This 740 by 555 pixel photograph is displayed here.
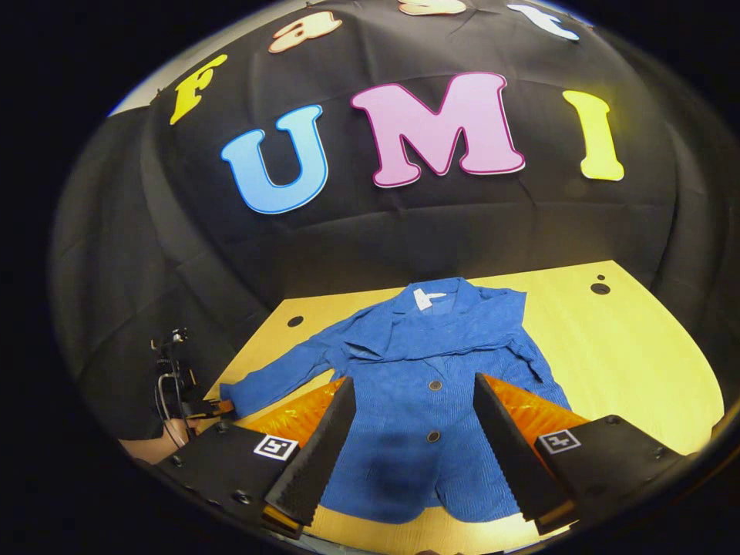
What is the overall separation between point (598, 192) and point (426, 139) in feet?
1.56

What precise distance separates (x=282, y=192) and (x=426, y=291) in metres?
0.50

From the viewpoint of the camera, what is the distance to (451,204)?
54.8 cm

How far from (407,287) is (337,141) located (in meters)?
0.48

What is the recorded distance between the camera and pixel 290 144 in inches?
21.34

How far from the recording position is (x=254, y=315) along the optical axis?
893 mm

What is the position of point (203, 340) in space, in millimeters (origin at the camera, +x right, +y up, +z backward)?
(-613, -242, -713)

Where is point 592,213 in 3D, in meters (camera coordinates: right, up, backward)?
(0.575, 0.203, -0.434)

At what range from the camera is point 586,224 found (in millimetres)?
457

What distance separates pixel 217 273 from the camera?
0.79 metres

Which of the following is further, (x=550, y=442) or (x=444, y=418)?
(x=444, y=418)

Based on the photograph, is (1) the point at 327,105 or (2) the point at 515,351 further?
(1) the point at 327,105

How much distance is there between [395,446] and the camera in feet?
0.88

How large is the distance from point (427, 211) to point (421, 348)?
366mm

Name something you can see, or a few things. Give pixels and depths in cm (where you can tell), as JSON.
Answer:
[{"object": "blue corduroy jacket", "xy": [415, 408], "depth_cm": 31.7}, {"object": "wooden table", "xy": [631, 361]}]

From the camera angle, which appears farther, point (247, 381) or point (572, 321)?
point (247, 381)

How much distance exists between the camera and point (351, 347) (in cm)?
51.9

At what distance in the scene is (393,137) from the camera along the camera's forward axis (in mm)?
485
